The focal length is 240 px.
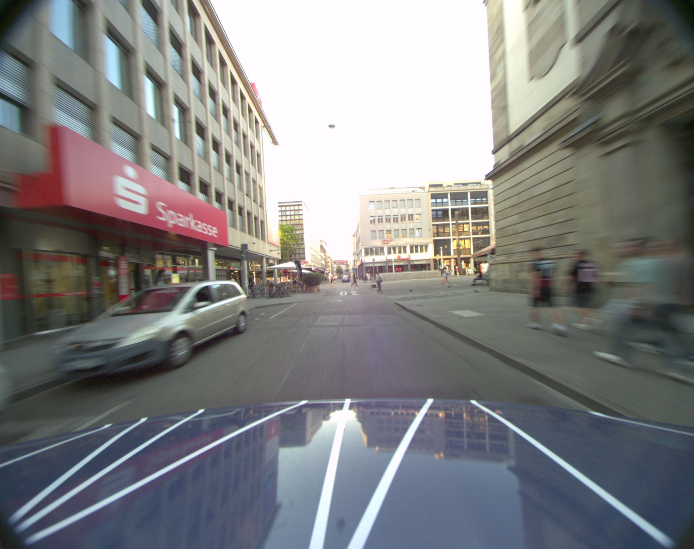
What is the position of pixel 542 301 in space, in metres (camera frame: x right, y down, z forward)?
(3.84, 0.49, 4.83)

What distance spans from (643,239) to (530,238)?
595 cm

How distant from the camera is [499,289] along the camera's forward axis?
1293cm

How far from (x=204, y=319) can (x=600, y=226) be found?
10.2 meters

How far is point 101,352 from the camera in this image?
374 cm

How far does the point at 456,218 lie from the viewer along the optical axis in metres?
48.1

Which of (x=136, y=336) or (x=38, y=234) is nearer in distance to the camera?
(x=136, y=336)

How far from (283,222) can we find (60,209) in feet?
160

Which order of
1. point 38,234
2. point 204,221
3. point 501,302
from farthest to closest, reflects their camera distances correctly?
point 204,221 > point 501,302 > point 38,234

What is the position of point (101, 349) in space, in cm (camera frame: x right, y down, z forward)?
(-379, 110, 375)

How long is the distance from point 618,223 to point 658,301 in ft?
13.8

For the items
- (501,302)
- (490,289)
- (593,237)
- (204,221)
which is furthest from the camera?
(490,289)

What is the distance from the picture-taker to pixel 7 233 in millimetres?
6822

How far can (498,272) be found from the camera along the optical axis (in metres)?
12.9

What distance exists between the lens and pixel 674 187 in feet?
16.4

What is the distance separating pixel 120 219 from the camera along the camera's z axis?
742 centimetres

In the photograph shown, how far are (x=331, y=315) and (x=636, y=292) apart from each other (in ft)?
27.5

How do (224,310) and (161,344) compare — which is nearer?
(161,344)

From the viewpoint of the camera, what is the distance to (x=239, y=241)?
1862 centimetres

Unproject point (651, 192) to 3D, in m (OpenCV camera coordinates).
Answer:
(6.40, -1.78, 5.15)

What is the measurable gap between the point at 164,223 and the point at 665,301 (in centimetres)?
1265

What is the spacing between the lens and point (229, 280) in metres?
21.4

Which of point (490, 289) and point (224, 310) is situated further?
point (490, 289)
